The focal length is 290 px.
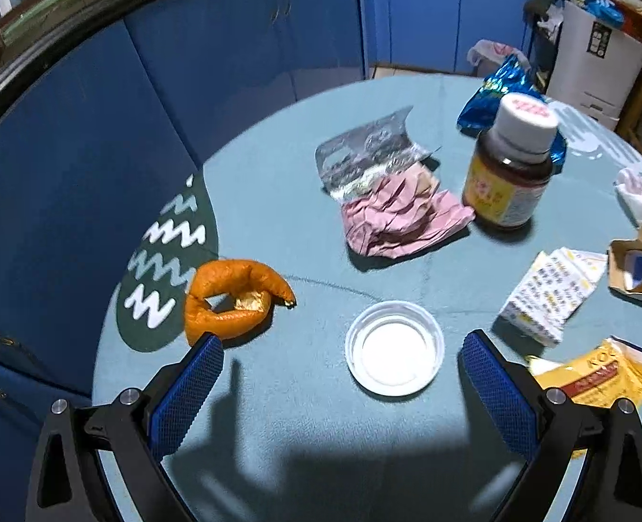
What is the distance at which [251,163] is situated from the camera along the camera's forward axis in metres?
0.201

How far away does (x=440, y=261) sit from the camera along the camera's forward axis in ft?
0.460

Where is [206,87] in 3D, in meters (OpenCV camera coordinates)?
(-0.183, -0.268, 0.374)

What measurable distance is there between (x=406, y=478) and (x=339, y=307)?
85 millimetres

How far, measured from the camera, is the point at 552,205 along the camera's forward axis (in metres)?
0.146

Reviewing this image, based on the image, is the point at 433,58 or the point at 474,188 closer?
the point at 474,188

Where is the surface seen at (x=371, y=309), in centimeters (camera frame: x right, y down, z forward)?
(2.1, 2.1, 12.3)

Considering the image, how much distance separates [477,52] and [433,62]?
336 millimetres

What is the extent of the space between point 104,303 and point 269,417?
30.4cm

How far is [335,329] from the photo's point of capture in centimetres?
13.2

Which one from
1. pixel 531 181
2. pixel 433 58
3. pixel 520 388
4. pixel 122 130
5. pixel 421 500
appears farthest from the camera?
pixel 433 58

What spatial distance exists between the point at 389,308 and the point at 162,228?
6.23 inches

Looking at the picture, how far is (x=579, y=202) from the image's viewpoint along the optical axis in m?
0.143

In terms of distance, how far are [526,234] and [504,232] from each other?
15mm

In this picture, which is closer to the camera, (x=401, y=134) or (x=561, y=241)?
(x=561, y=241)

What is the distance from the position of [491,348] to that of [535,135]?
9.1cm

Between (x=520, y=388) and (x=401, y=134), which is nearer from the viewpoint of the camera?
(x=520, y=388)

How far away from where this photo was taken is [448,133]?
7.48 inches

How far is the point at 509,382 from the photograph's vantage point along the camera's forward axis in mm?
68

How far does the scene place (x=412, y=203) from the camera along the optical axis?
0.438 feet

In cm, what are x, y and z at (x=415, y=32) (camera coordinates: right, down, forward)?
(48.1, -123.3, 116.2)

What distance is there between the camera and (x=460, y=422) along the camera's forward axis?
10.0 cm

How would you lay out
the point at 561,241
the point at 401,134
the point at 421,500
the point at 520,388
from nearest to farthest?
the point at 520,388
the point at 421,500
the point at 561,241
the point at 401,134
